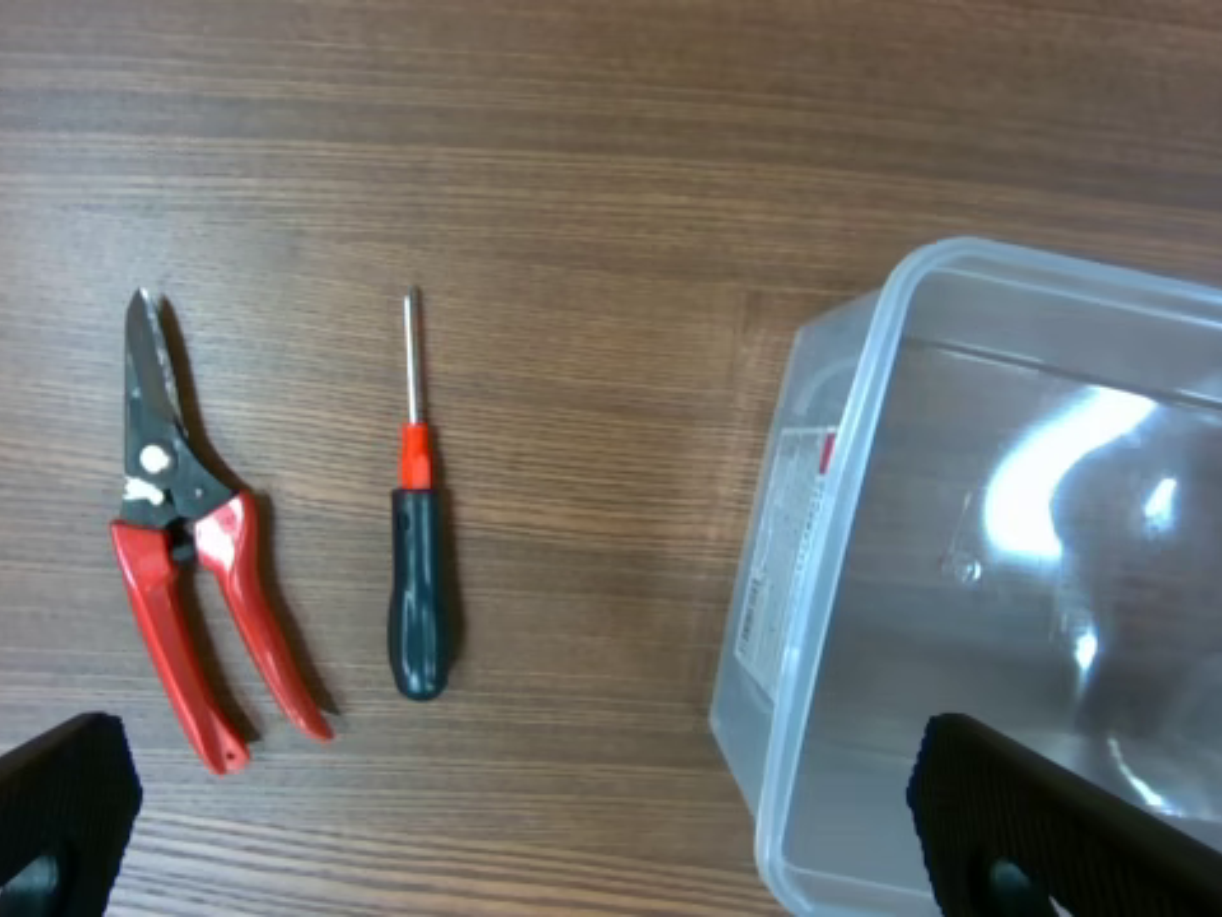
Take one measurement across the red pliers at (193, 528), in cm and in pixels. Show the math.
Physical span ≈ 5.1 cm
Edges: (117, 554), (255, 508)
Span in the image = √((255 − 117)² + (554 − 508)²) = 145 px
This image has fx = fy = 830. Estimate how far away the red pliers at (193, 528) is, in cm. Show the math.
Distance = focal length × physical span ÷ span in the image = 830 × 5.1 ÷ 145 = 29.2 cm
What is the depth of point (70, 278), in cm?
29.6
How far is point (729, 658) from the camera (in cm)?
30.6
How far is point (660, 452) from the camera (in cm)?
30.8
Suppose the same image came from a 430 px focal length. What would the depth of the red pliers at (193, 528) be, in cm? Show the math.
Distance = focal length × physical span ÷ span in the image = 430 × 5.1 ÷ 145 = 15.1 cm
